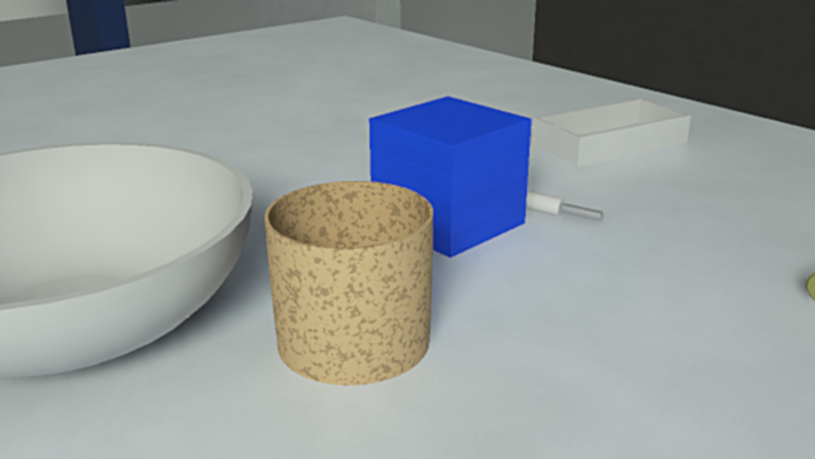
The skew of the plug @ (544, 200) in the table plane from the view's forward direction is 58 deg.
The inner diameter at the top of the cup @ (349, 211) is 4.7 centimeters.
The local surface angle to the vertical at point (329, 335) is 1 deg.
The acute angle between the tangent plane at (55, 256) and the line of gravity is 57 deg.
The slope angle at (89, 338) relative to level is 66 deg.
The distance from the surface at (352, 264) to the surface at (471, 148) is 9.7 centimeters.
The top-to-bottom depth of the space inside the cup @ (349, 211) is 3.6 centimeters.
